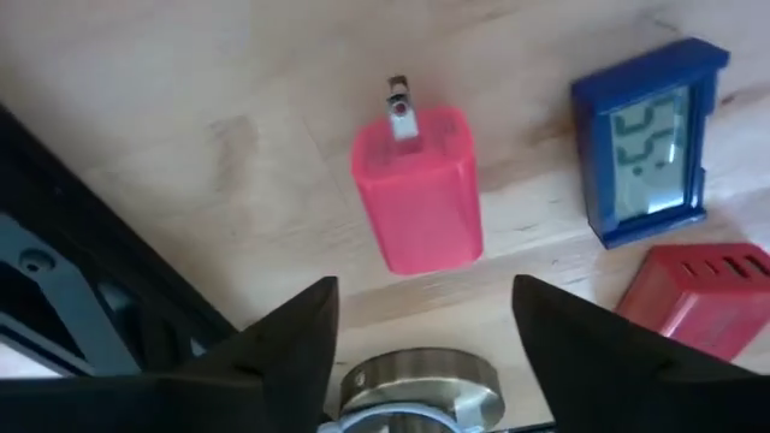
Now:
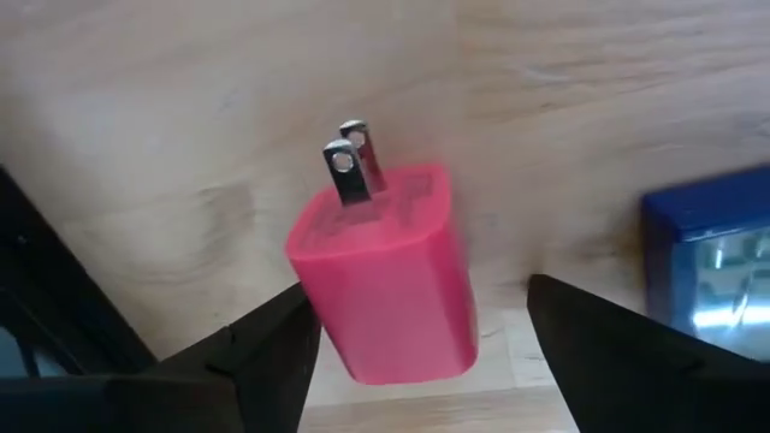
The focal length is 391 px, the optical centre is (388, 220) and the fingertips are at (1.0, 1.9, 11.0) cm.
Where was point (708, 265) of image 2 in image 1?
[618, 133]
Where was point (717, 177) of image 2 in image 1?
[626, 62]
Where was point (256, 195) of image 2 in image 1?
[257, 123]
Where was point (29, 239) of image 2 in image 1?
[63, 189]
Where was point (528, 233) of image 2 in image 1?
[490, 127]
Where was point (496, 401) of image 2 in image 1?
[472, 272]
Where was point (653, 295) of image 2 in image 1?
[585, 165]
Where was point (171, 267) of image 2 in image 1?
[188, 197]
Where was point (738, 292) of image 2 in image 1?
[644, 152]
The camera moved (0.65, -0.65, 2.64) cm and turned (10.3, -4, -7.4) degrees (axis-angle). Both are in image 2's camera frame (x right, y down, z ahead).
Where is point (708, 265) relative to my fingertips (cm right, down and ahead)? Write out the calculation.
Same point in image 1: (618, 133)
Lens distortion: small
With the camera's turn undone = (618, 133) rotated by (-10.3, 4, 7.4) degrees = (657, 235)
Shift in x = 657 - 708 = -51 px
Pixels from centre = 657 - 388 = 269 px
Depth = (focal length * move right - pixels from centre * move ahead) / shift = (391 * 0.65 - 269 * 2.64) / (-51) = (254.15 - 710.16) / (-51) = -456.01 / (-51) = 8.9 cm
Right of the camera = (x - centre x) * depth / focal length = (708 - 388) * 8.9 / 391 = 7.3 cm
Down from the camera = (y - centre y) * depth / focal length = (265 - 220) * 8.9 / 391 = 1.0 cm
From the fingertips = (right, down, depth) - fingertips = (7.3, 1.0, 8.9) - (1.0, 1.9, 11.0) = (6.3, -0.9, -2.1) cm
Between the fingers? no
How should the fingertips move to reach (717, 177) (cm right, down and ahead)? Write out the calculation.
Same point in image 1: (626, 62)
Lens distortion: small
With the camera's turn undone = (626, 62) rotated by (-10.3, 4, 7.4) degrees = (666, 166)
Shift in x = 666 - 717 = -51 px
Pixels from centre = 666 - 388 = 278 px
Depth = (focal length * move right - pixels from centre * move ahead) / shift = (391 * 0.65 - 278 * 2.64) / (-51) = (254.15 - 733.92) / (-51) = -479.77 / (-51) = 9.4 cm
Right of the camera = (x - centre x) * depth / focal length = (717 - 388) * 9.4 / 391 = 7.9 cm
Down from the camera = (y - centre y) * depth / focal length = (177 - 220) * 9.4 / 391 = -1.0 cm
From the fingertips = (right, down, depth) - fingertips = (7.9, -1.0, 9.4) - (1.0, 1.9, 11.0) = (6.9, -2.9, -1.6) cm
Between the fingers? no
